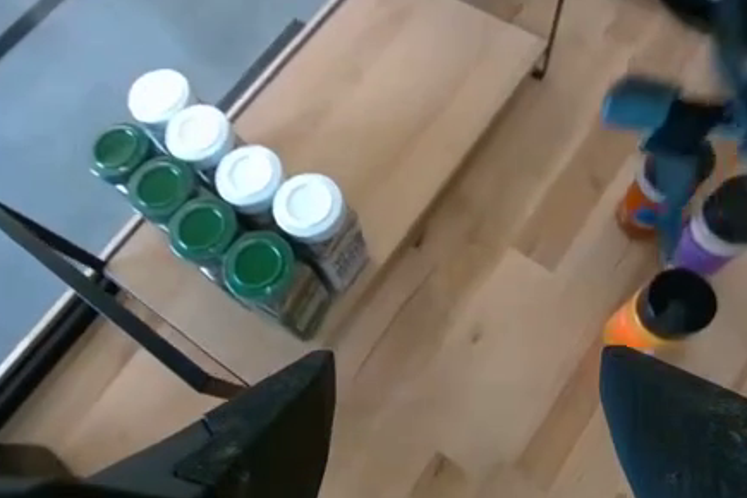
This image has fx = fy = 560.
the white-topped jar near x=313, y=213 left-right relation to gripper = Left.
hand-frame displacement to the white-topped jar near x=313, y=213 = Left by 2.9 inches / down by 1.1 inches / forward by 9.7 inches.
